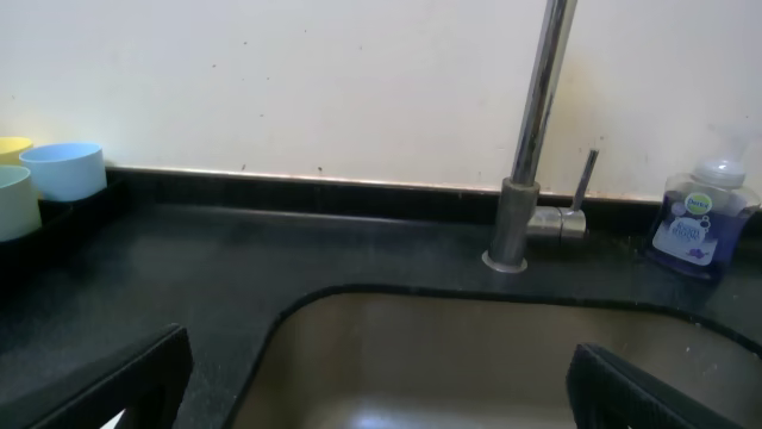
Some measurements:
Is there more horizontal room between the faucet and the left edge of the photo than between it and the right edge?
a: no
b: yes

b

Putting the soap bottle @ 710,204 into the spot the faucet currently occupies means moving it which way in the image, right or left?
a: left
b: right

a

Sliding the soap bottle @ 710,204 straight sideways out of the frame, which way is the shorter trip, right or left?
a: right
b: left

a

